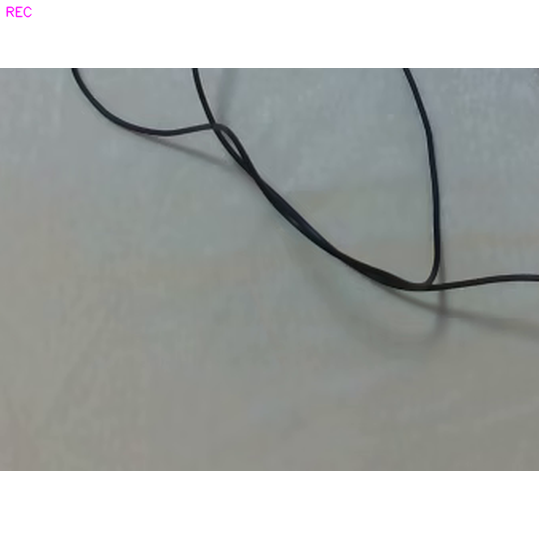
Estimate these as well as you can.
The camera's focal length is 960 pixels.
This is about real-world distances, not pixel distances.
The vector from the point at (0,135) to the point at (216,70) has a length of 9.5 cm.
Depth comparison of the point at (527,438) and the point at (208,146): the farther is the point at (208,146).
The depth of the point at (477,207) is 38.6 cm.
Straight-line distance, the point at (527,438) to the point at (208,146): 17.7 cm.
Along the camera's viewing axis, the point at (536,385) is 34.8 cm out.
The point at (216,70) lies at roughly 42.9 cm from the camera.
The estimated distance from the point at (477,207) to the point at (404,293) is 5.0 cm.
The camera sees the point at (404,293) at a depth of 37.0 cm.
